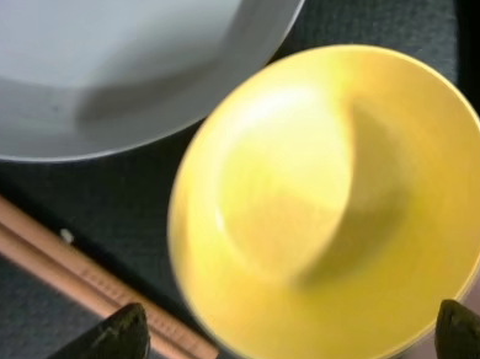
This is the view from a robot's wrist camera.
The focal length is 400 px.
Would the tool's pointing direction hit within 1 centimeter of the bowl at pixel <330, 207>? no
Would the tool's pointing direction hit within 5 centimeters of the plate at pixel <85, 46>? no
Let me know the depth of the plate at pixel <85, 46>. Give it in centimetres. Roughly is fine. 15
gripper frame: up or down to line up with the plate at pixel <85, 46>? up
